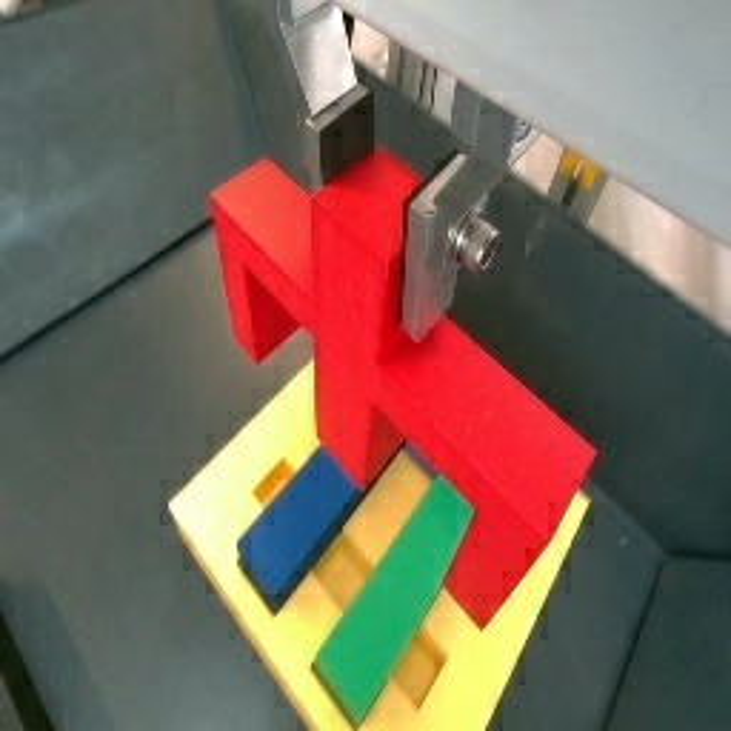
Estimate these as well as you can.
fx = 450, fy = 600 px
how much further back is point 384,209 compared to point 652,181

7.0 centimeters

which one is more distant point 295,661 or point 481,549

point 295,661

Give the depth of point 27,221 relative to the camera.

43.0 centimeters

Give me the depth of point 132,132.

48.6 centimeters

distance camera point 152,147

49.7 centimeters

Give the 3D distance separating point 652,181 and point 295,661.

28.3 centimeters

